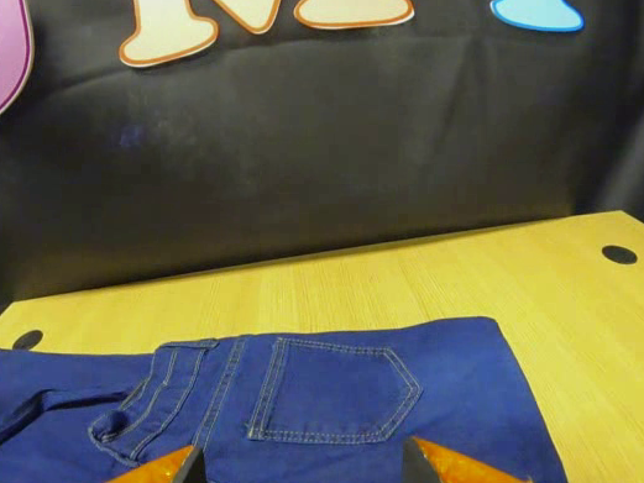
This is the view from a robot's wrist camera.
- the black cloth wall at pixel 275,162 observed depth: 51cm
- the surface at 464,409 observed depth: 26cm
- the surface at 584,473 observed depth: 19cm
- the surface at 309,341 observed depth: 36cm
